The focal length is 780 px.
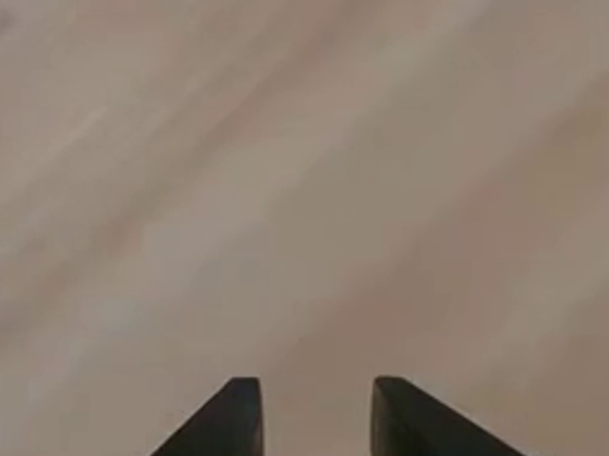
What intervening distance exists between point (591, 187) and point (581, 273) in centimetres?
2.0

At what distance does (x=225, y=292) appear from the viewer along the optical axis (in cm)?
18.7

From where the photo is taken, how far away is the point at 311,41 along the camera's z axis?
7.57 inches

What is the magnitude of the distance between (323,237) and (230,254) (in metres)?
0.023

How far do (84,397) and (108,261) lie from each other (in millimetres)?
35

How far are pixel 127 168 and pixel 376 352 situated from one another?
0.077 meters

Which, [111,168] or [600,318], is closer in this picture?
[600,318]

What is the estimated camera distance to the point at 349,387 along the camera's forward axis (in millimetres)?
180

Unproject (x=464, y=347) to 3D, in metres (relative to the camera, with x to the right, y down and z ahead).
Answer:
(0.036, 0.027, 0.178)

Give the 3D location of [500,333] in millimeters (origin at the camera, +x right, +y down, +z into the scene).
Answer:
(44, 24, 177)

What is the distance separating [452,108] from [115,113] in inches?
3.29

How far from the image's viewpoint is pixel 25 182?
198 millimetres

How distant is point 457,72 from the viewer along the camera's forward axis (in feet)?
0.611

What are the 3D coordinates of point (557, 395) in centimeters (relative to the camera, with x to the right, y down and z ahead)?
(5.6, 3.7, 17.3)

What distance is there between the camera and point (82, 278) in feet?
0.632

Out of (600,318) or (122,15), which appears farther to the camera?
(122,15)

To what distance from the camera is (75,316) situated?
19.1 centimetres

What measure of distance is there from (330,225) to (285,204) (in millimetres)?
12

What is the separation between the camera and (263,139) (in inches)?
7.51

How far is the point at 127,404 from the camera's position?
7.36 inches
